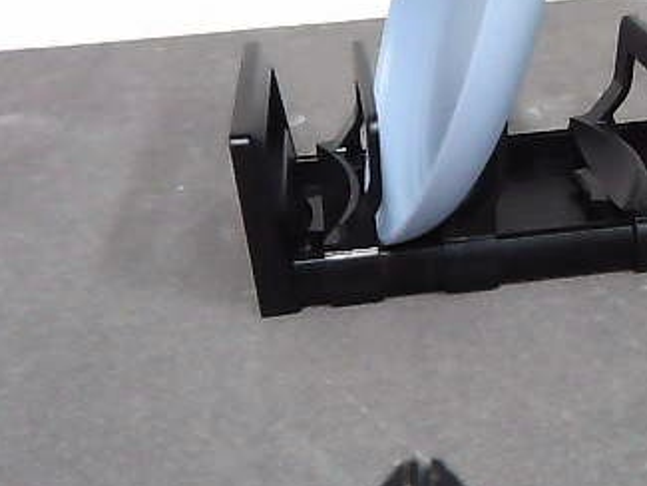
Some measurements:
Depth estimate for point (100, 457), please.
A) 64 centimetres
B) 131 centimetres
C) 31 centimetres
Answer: C
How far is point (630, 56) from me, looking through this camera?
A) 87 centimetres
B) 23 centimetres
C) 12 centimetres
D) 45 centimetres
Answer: D
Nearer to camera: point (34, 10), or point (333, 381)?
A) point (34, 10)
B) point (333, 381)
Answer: B
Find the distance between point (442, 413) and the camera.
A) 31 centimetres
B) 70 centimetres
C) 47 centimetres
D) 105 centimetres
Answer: A
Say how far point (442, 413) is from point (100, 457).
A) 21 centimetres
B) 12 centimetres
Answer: B
